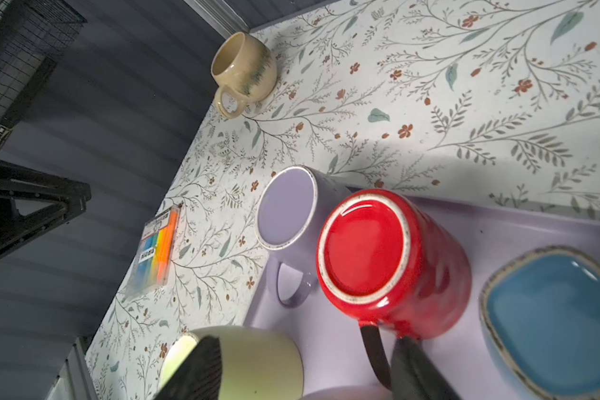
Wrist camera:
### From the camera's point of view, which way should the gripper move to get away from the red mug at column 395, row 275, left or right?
Left.

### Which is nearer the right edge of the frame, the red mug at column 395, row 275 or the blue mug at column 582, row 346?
The blue mug.

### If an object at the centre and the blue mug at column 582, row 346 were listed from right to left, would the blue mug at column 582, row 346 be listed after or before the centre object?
Before.

